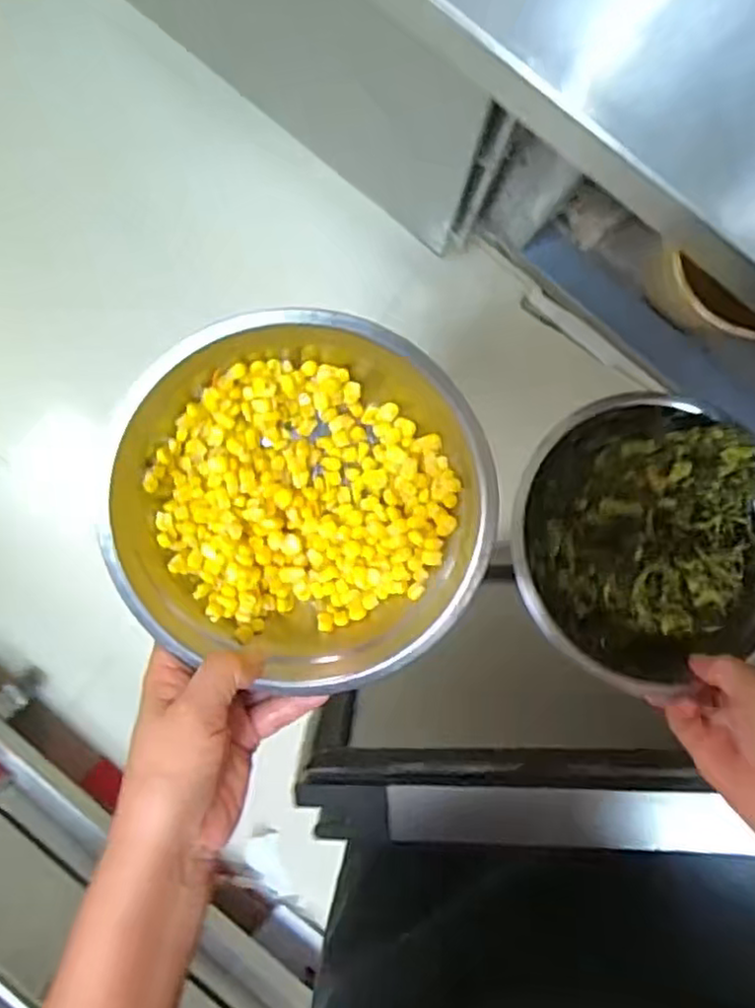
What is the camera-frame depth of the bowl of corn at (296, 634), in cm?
34.5
